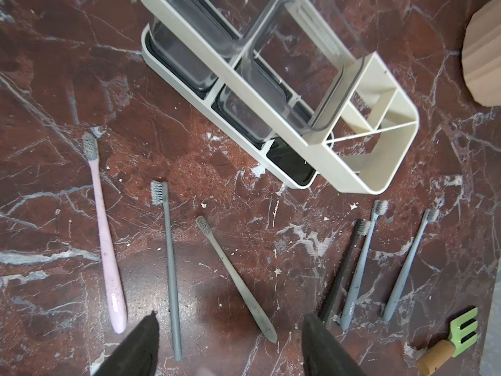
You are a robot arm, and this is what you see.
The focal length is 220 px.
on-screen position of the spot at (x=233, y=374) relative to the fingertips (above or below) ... Below.
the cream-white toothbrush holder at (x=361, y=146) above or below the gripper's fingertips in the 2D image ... Above.
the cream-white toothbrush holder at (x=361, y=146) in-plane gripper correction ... Right: 19 centimetres and up: 1 centimetre.
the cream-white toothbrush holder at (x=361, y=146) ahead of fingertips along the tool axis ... 25 centimetres.
